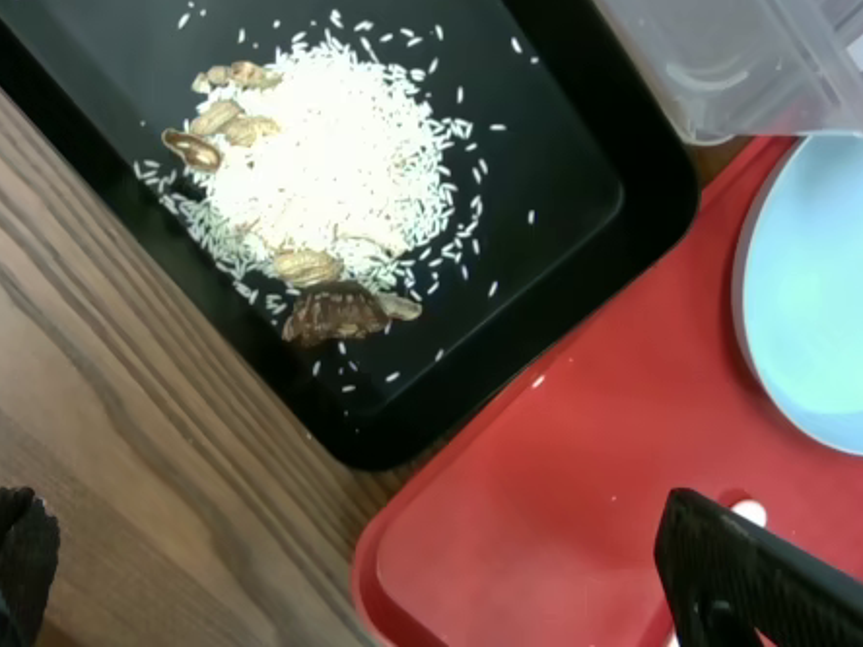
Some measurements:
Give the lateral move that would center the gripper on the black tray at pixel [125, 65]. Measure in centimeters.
9.2 centimeters to the left.

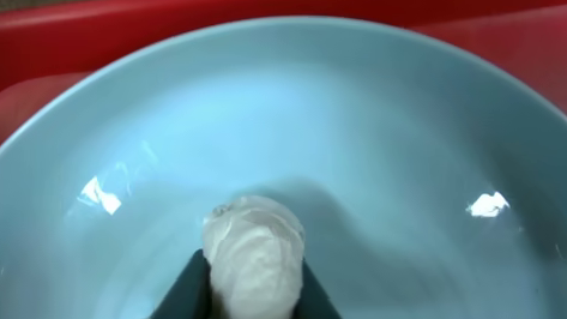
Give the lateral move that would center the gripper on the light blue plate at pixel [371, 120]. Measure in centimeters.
3.2 centimeters to the right.

